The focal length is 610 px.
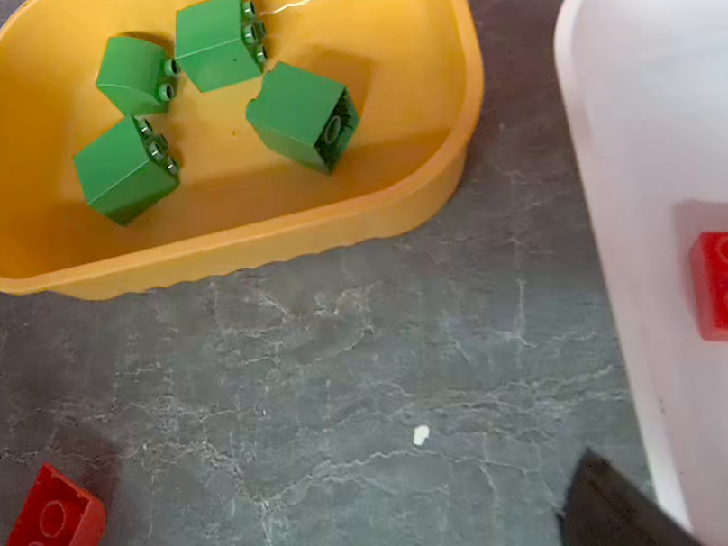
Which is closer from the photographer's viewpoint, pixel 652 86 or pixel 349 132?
pixel 652 86

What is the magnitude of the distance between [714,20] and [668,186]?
0.065 m

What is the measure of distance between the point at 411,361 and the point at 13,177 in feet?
0.714

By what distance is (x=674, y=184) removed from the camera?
0.257m

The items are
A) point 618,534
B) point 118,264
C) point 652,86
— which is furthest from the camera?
point 652,86

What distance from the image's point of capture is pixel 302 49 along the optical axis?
0.314 meters

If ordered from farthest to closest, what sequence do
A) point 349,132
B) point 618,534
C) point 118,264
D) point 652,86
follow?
point 349,132 > point 652,86 > point 118,264 > point 618,534

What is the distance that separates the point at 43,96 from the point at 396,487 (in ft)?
0.870

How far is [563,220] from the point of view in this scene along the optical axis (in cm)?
26.9

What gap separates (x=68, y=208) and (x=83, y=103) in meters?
0.065

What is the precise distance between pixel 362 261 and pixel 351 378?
48mm

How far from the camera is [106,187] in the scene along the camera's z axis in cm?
28.0

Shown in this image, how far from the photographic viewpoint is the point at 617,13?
236mm

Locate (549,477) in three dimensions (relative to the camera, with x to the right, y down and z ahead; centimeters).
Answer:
(6.3, 6.5, 24.9)

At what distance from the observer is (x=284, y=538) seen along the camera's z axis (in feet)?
0.861

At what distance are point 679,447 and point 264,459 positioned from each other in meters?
0.152

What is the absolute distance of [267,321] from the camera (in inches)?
11.25

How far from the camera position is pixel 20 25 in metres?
0.290

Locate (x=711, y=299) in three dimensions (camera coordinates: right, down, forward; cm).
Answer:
(11.2, 0.5, 23.0)

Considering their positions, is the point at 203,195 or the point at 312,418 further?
the point at 203,195

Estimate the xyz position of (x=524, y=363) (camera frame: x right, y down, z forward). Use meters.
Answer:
(0.059, 0.030, 0.260)

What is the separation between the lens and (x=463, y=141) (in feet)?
0.706

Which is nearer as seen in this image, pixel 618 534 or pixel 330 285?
pixel 618 534
